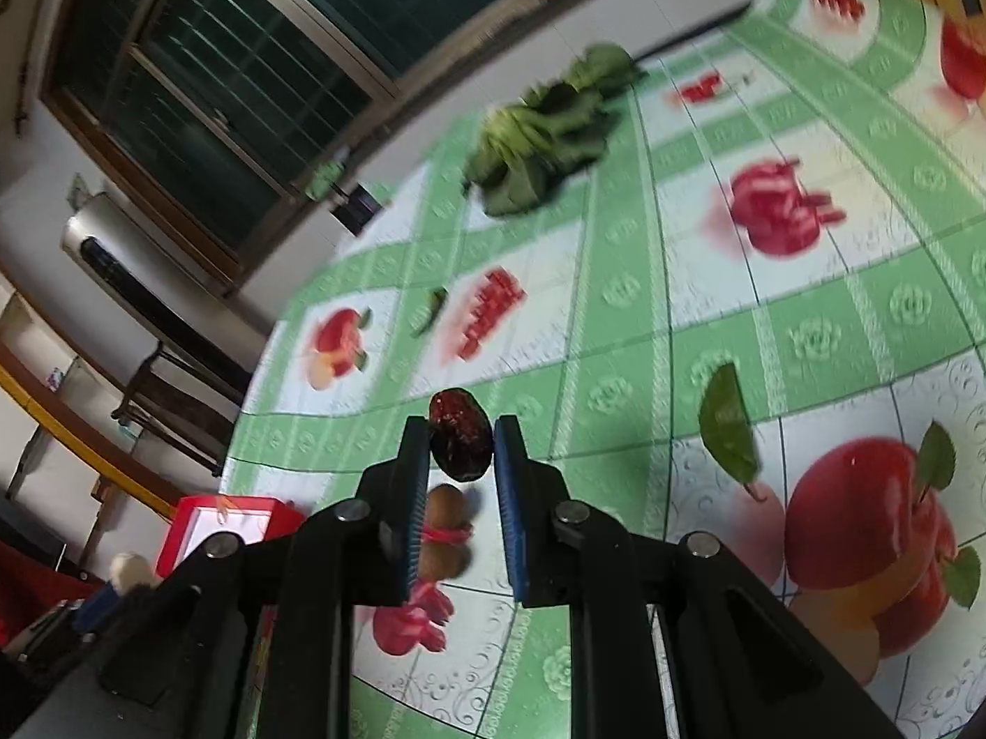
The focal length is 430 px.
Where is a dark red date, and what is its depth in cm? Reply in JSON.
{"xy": [459, 435], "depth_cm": 12.5}
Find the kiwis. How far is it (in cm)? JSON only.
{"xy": [447, 532], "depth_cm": 19.2}
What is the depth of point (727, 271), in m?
0.183
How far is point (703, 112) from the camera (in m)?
0.280
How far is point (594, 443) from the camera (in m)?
0.181
